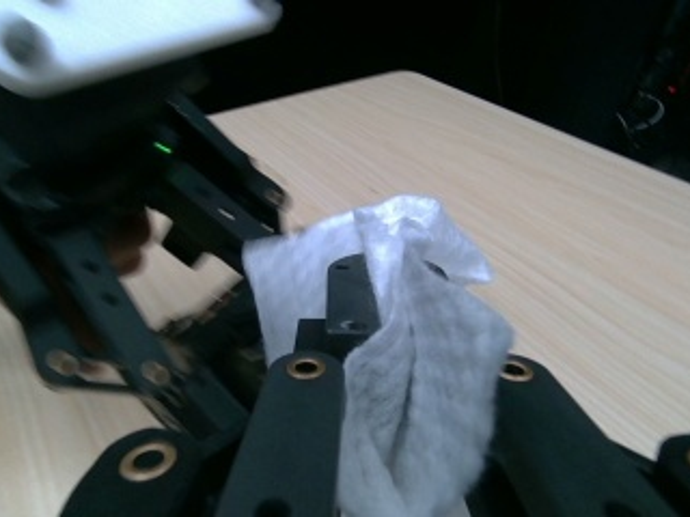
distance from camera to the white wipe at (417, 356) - 7.7 cm
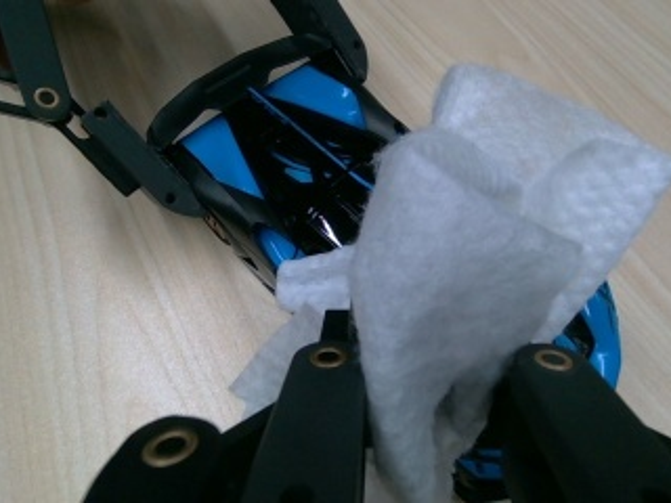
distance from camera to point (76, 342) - 14.0 cm
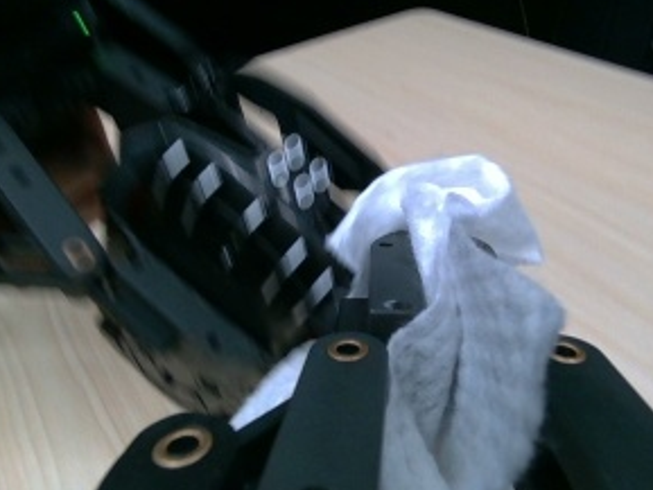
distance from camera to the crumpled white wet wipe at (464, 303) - 7.6 cm
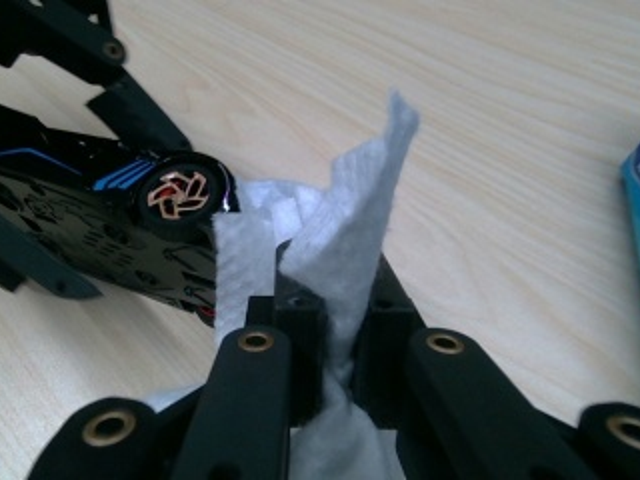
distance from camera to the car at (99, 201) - 11.0 cm
